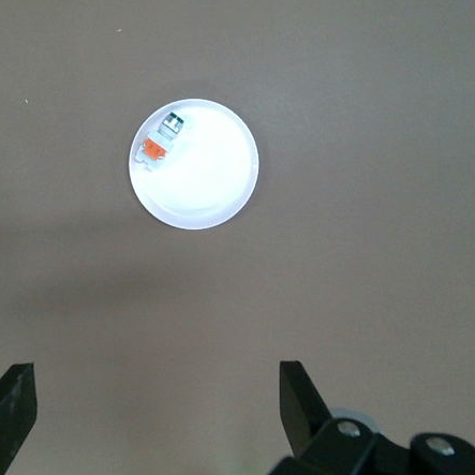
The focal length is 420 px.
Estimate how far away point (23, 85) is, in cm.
59.5
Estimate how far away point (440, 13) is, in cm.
57.0
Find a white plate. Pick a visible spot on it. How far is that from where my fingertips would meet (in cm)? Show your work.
Where the fingertips would meet: at (157, 370), depth ≈ 16.4 cm
White plate: at (210, 184), depth ≈ 60.6 cm
Ahead = object depth − fingertip depth = 60.6 − 16.4 = 44.2 cm
Right of the fingertips ≈ 4.8 cm
Down from the fingertips ≈ -11.0 cm
Straight-line distance = √(ahead² + right² + down²) = √(44.2² + 4.8² + (-11.0)²) = 45.8 cm
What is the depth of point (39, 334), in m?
0.647
